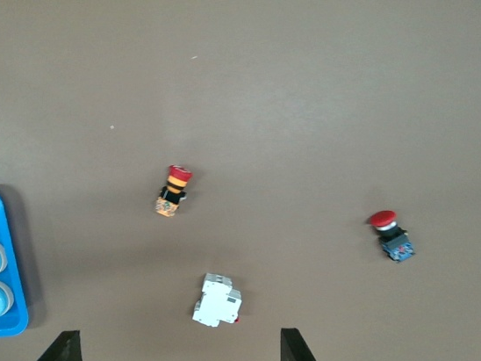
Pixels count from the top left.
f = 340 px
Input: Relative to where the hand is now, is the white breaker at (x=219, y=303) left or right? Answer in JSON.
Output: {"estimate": "right"}
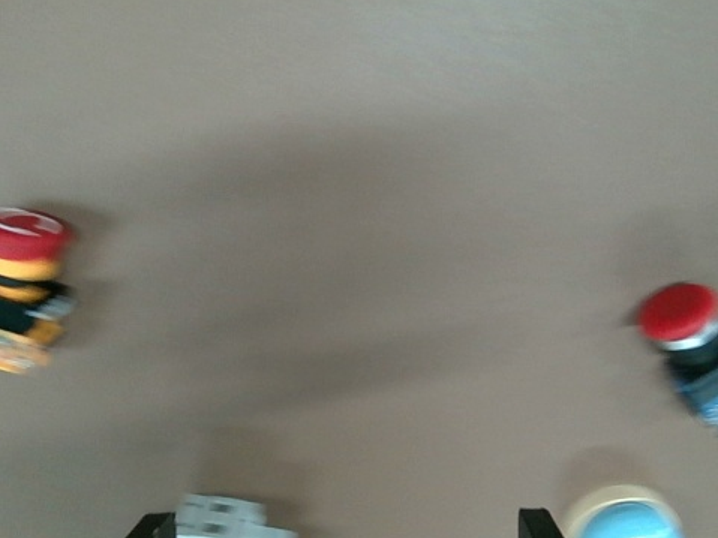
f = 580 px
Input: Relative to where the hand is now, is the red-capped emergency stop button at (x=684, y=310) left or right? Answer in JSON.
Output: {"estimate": "right"}
